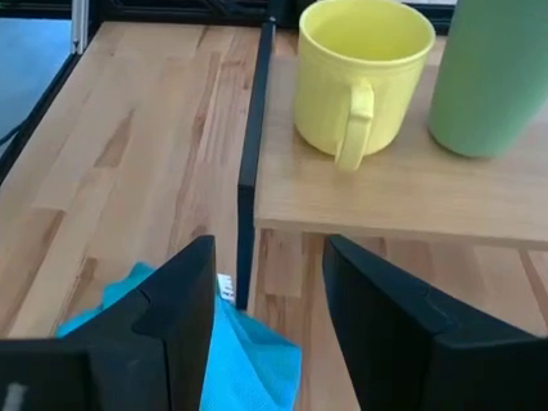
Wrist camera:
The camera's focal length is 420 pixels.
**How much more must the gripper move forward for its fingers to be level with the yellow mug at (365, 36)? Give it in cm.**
~22.8 cm

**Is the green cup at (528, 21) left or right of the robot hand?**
right

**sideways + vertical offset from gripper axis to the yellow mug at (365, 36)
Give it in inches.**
right 3.3 in, then up 1.9 in

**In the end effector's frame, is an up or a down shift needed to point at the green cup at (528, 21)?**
up

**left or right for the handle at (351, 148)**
right

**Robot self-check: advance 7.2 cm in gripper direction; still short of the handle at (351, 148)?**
yep

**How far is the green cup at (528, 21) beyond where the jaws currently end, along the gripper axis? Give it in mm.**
~153 mm

